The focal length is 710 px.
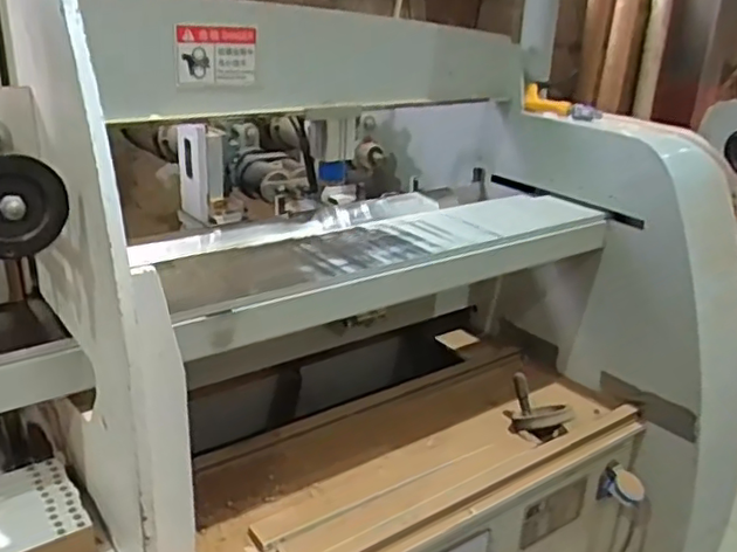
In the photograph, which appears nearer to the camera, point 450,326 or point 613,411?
point 613,411

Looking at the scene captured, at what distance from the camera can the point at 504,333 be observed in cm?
142.0

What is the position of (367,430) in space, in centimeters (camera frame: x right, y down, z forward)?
(-0.1, 23.6, 108.1)

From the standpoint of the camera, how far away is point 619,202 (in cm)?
117.2

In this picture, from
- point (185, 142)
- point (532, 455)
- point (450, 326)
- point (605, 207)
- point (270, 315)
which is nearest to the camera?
point (270, 315)

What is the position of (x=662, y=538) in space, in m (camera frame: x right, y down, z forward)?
(0.505, 0.451, 1.222)

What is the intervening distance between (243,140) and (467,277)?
491 millimetres

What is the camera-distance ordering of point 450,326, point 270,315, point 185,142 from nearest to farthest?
point 270,315, point 185,142, point 450,326

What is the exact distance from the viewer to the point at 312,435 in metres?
1.054

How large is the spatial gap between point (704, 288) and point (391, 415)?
1.687 feet

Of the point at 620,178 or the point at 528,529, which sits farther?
the point at 620,178

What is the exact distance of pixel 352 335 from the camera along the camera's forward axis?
1.216 metres

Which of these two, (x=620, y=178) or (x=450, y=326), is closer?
(x=620, y=178)

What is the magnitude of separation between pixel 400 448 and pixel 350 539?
0.714ft

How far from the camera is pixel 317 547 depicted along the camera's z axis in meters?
0.848

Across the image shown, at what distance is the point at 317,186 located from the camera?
3.850 ft

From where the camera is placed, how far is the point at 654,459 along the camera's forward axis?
1175 mm

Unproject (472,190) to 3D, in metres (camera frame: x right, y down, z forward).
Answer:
(0.200, -0.166, 1.376)

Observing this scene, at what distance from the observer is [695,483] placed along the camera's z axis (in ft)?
3.829

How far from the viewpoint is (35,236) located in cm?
53.3

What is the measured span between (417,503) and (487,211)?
0.516 metres

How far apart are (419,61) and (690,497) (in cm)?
84.0

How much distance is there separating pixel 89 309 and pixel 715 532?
3.645 ft
